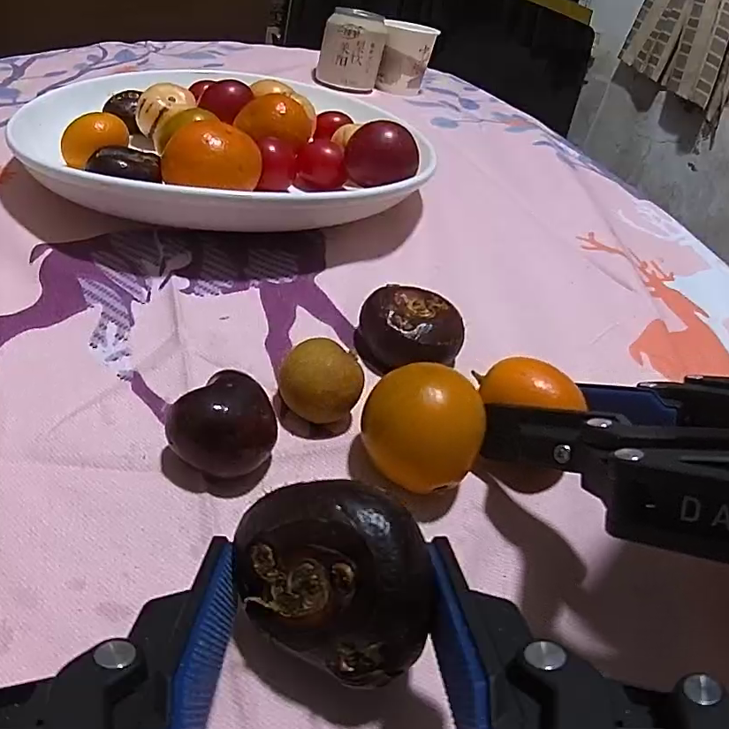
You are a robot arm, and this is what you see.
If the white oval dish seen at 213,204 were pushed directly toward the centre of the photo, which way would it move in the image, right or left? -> right
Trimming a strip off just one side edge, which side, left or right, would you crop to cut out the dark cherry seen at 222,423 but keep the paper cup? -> left
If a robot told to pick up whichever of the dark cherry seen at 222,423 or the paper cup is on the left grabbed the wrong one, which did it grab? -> the paper cup
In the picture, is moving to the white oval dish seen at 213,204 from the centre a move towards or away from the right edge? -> away from
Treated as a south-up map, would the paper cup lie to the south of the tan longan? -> yes
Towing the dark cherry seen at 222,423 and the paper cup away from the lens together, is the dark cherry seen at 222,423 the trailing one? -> yes
